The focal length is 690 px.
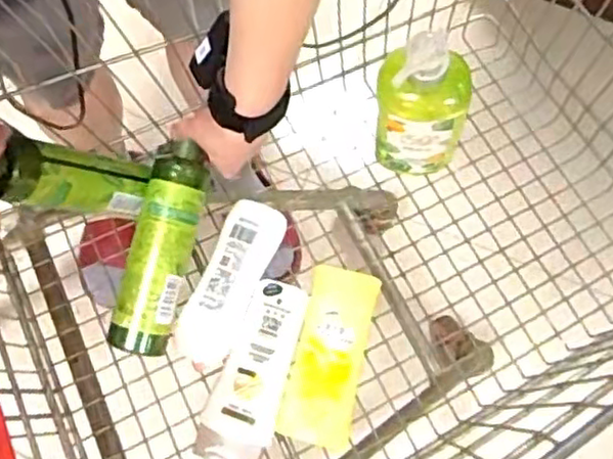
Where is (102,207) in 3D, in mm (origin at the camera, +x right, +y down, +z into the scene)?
(-196, -22, 656)

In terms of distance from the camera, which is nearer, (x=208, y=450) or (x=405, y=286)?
(x=208, y=450)

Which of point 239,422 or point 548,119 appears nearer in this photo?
point 239,422

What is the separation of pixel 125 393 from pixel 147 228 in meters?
0.16

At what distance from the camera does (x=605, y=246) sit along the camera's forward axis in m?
0.69

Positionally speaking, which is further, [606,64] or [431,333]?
[431,333]

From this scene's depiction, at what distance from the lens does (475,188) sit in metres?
0.72

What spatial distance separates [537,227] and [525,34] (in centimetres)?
19.9

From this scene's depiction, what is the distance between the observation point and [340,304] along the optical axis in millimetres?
674

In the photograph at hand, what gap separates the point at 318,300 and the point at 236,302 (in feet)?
0.26

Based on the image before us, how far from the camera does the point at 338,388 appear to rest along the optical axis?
25.52 inches

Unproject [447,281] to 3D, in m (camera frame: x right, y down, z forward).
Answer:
(0.137, 0.050, 0.698)

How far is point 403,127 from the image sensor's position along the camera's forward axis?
0.62 metres

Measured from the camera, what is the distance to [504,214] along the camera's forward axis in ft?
2.35

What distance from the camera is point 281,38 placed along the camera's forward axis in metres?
0.43

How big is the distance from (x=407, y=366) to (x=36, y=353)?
0.35m

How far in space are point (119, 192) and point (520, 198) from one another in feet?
1.31

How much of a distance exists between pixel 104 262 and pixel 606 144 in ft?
2.79

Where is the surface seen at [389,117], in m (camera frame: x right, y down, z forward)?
(0.074, -0.101, 0.621)

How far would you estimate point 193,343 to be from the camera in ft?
2.21

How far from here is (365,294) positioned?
68.7 cm
